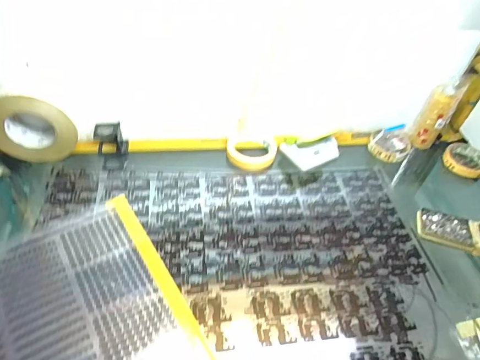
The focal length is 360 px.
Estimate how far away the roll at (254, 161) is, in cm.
70.7
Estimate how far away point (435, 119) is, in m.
0.721
